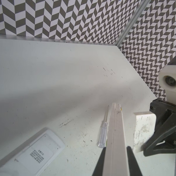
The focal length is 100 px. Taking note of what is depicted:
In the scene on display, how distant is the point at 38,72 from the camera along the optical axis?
336 millimetres

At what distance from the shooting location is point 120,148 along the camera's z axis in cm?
6.1

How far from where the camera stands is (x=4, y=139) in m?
0.223

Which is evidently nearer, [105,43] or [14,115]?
[14,115]

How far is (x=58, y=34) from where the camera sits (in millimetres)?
462

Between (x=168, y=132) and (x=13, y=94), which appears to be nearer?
(x=168, y=132)

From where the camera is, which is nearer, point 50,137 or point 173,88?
point 173,88

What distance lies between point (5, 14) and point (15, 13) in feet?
0.074

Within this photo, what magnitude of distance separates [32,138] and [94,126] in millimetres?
153

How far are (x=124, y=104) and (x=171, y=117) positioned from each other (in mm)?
287

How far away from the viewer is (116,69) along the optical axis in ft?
1.776

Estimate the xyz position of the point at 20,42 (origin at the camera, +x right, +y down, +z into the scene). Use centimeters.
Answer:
(-19.6, -12.7, 37.3)

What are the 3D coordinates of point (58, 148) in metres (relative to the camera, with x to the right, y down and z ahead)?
(-0.061, 0.123, 0.227)

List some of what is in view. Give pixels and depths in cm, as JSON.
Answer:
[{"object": "worktop", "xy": [38, 76], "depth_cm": 32.8}, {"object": "white label", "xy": [37, 156], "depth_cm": 21.1}]

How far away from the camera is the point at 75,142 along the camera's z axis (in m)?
0.260

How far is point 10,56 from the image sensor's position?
33.2 centimetres

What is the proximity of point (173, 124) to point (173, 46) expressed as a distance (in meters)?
0.603

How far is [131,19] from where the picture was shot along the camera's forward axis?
2.053 feet
